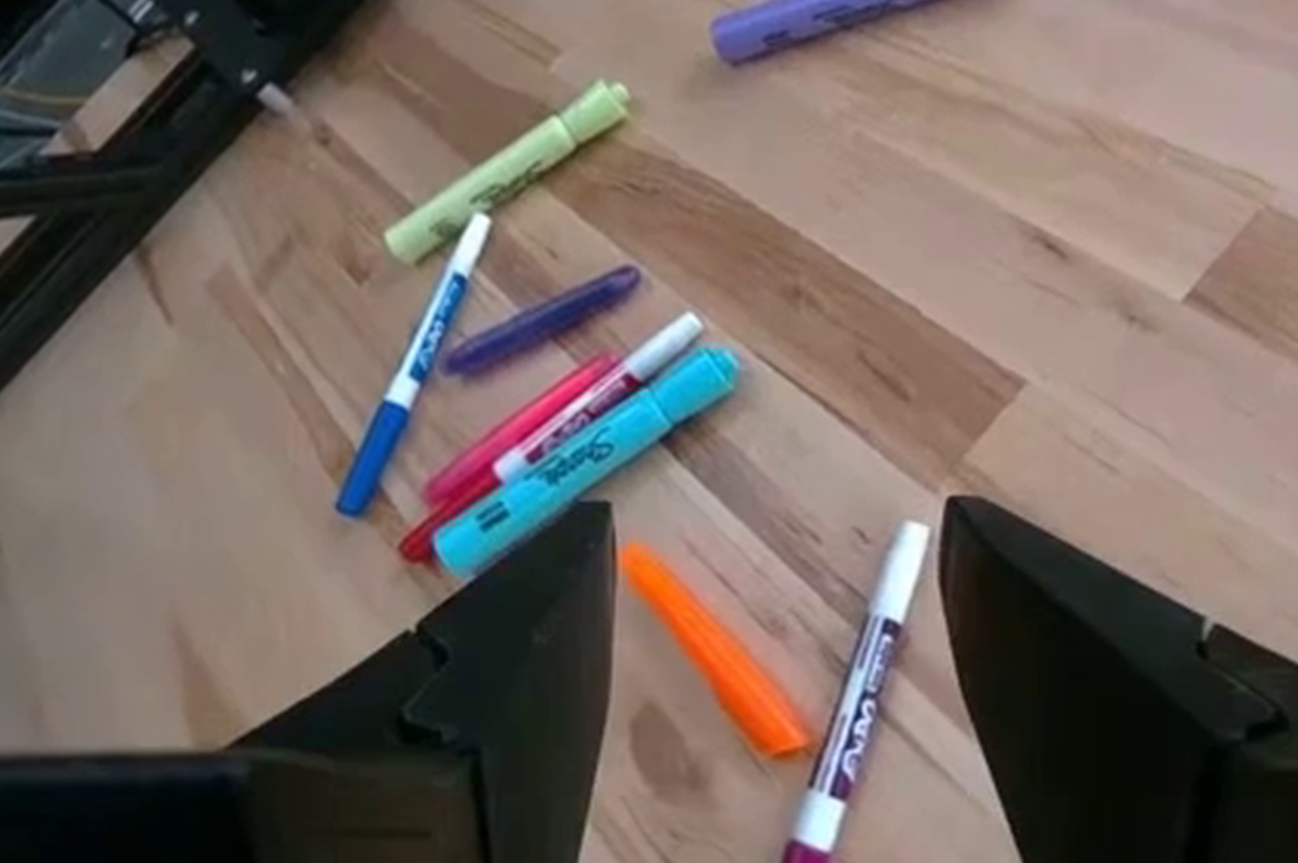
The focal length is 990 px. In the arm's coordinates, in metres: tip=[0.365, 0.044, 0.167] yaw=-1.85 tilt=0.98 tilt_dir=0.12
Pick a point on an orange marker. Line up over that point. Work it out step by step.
Orange marker: pixel (714, 644)
Spot straight below the gripper: (1096, 749)
Gap right in the image ≈ -0.099 m
Gap up in the image ≈ 0.035 m
Image right, in the arm's axes = (cos(yaw), sin(yaw)) = (cos(-1.85), sin(-1.85)) = (-0.276, -0.961)
Image up, in the arm's axes = (-sin(yaw), cos(yaw)) = (0.961, -0.276)
Move = gap right × image right + gap up × image up = -0.099 × (-0.276, -0.961) + 0.035 × (0.961, -0.276) = (0.061, 0.085) m
Goal = tip + move = (0.365, 0.044) + (0.061, 0.085) = (0.426, 0.129) m
Length of the move = √(0.061² + 0.085²) = 0.105 m
Lined up before moving (within 0.02 m)? 0.105 ≥ 0.02, so no
